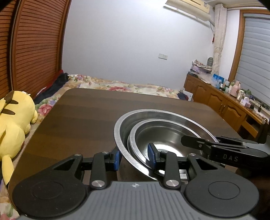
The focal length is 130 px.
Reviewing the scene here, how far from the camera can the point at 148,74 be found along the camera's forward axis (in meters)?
2.207

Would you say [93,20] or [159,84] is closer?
[93,20]

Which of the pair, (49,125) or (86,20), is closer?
(49,125)

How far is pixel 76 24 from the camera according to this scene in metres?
1.510

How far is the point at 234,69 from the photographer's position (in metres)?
1.501

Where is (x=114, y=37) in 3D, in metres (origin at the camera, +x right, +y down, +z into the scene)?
(-0.379, -1.337, 1.767)

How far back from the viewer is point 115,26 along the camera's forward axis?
1.657 metres

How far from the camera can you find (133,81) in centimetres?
224.4

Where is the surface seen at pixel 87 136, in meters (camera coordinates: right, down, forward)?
(-0.107, 0.038, 0.254)

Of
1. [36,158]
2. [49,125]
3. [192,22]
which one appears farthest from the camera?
[192,22]

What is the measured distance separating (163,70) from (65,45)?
6.145 ft

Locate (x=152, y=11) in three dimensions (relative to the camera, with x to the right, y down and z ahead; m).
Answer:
(0.270, -1.829, 1.588)

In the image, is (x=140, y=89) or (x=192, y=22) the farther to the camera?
(x=192, y=22)

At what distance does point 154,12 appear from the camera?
5.243 feet

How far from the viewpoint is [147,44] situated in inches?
75.19

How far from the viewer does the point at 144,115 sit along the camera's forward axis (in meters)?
0.220

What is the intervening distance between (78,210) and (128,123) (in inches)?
6.21

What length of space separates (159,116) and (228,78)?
2.175 m

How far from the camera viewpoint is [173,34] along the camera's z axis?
1.851 metres

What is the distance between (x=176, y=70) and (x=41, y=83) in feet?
7.225

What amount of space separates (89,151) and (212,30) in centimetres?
297.0

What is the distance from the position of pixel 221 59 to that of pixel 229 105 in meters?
1.130

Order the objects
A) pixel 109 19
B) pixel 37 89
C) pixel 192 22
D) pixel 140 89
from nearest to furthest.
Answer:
pixel 37 89 → pixel 140 89 → pixel 109 19 → pixel 192 22
